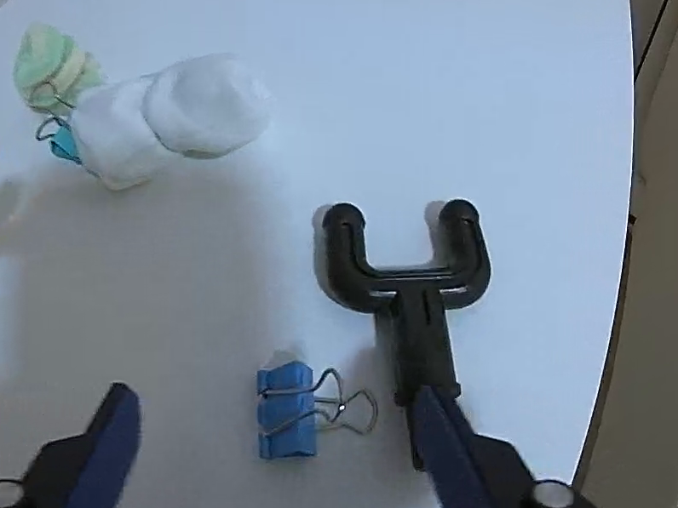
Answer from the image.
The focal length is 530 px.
(1) How wide is the white tissue wad at (180, 120) where the fingers would close on it?
a) 0.9 centimetres
b) 3.8 centimetres
c) 1.8 centimetres
Solution: b
(2) From the camera's point of view, is the white tissue wad at (180, 120) or the teal binder clip at (66, 145) farther away?
a) the teal binder clip
b) the white tissue wad
Solution: a
(3) what depth is the blue binder clip at (287, 422) at
a) 24.2 centimetres
b) 13.5 centimetres
Solution: b
